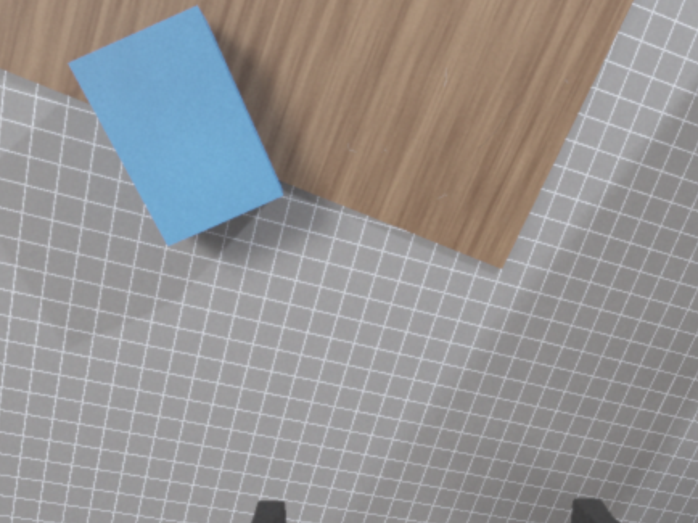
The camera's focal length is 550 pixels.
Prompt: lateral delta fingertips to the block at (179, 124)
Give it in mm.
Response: Just about 87 mm to the left.

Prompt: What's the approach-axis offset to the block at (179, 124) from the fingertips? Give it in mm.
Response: The block at (179, 124) is 83 mm ahead.

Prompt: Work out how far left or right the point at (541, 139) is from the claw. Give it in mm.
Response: My estimate is 62 mm to the right.

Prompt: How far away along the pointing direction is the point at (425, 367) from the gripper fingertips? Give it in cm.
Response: 13.7 cm forward.

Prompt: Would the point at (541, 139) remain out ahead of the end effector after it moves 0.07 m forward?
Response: yes

